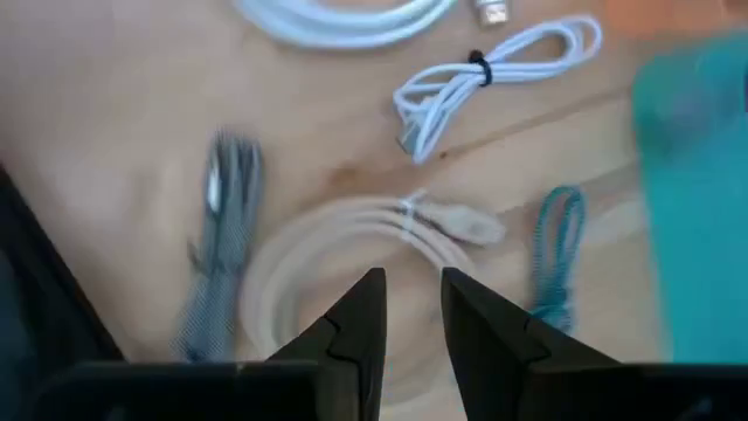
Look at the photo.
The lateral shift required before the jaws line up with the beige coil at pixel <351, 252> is 25mm left.
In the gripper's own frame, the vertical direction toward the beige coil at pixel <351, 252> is down.
